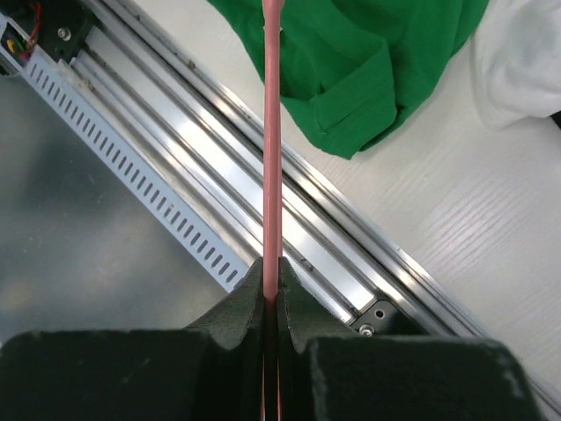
Prompt: How far away from the viewer does pixel (178, 302) sit (millimetres)? Roughly is fine. Leave out the unit.
Response: 387

Prompt: depth from camera for pixel (260, 210)
Measure in millimetres. Roughly is fine. Leave out the unit.
Response: 340

Prompt: Is pixel (27, 14) located more distant from the camera compared to pixel (286, 25)? Return a boolean.
Response: True

Prompt: Depth reading at pixel (541, 141) (millimetres)? Roughly is fine. Leave out the unit.
Response: 257

Prompt: Find the distance between pixel (286, 25) and pixel (239, 157). Measure in millimetres. Roughly is fine. Leave out the unit.
Response: 125

Prompt: how far is it pixel (27, 14) to pixel (541, 141)
Measure in millimetres. Roughly is fine. Leave out the unit.
Response: 524

Prompt: Estimate the distance between the camera and pixel (147, 252). Measure in millimetres. Roughly is fine. Leave out the unit.
Response: 390

